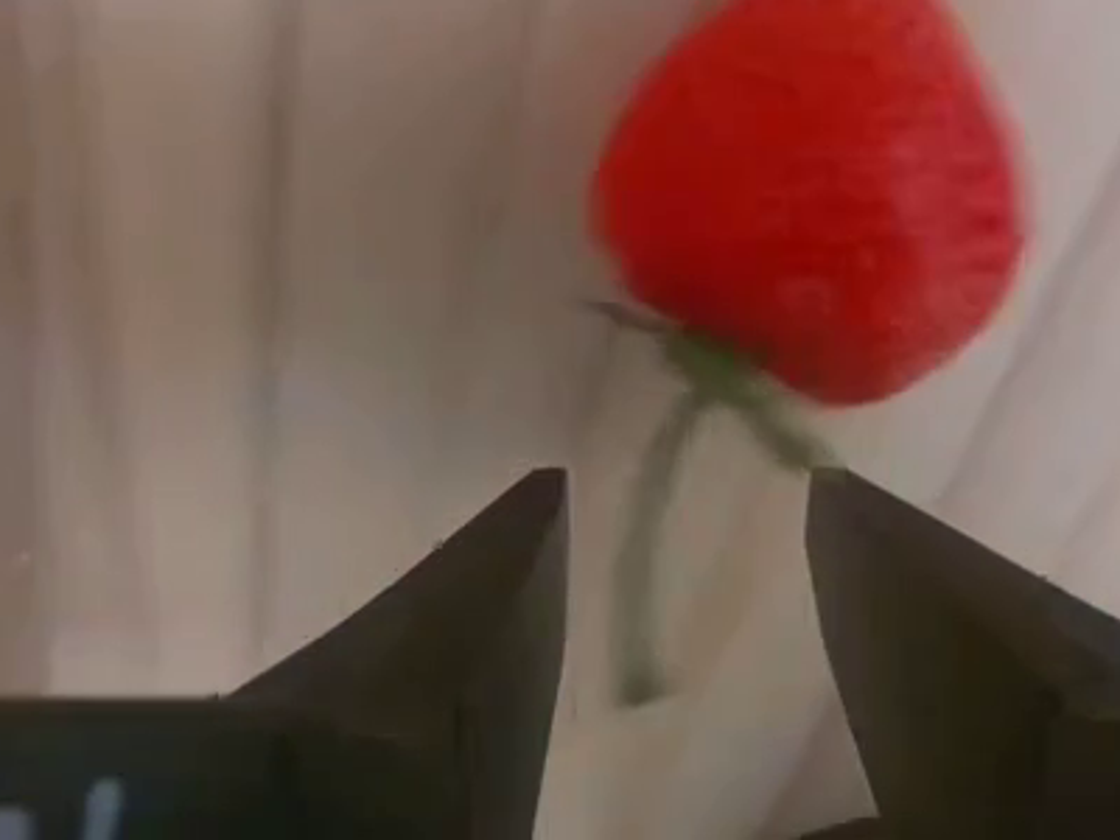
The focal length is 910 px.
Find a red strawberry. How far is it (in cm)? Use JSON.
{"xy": [810, 225], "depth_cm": 8.0}
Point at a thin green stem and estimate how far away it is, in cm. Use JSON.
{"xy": [637, 558], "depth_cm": 13.4}
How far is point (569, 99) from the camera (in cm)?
9.4
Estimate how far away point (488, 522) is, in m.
0.088
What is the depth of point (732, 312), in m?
0.087
